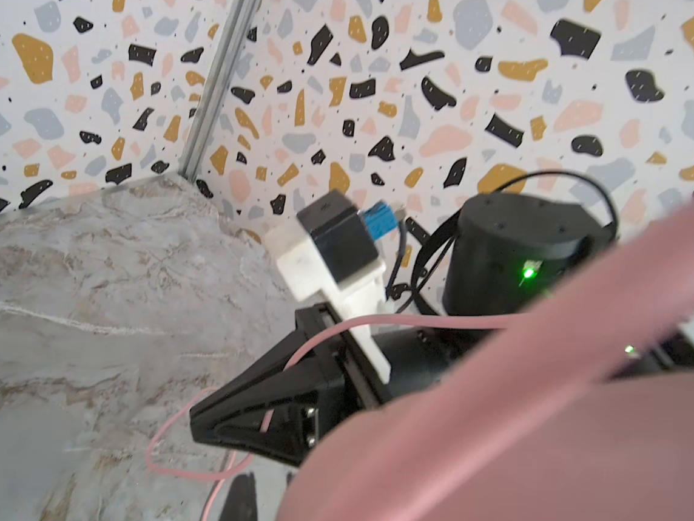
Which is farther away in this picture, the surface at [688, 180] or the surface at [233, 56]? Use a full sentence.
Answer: Comparing the surface at [233, 56] and the surface at [688, 180], the more distant object is the surface at [233, 56].
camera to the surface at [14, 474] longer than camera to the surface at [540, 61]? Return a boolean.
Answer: false
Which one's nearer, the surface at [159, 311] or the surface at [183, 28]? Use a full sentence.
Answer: Of the surface at [159, 311] and the surface at [183, 28], the shallower in depth is the surface at [159, 311].
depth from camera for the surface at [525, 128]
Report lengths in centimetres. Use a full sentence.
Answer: The camera's distance to the surface at [525, 128] comes out to 63.0cm.
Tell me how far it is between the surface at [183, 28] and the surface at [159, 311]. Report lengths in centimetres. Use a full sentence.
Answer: In the real scene, the surface at [183, 28] and the surface at [159, 311] are separated by 40.7cm, point to point.
